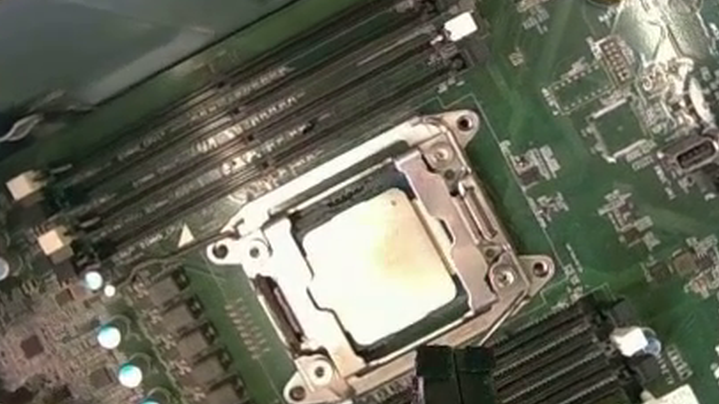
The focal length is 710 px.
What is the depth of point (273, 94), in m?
0.236
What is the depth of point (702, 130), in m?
0.238
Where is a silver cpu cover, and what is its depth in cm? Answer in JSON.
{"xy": [379, 256], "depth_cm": 23.2}
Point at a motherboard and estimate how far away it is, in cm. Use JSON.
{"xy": [509, 140], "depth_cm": 23.8}
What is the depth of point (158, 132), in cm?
23.7
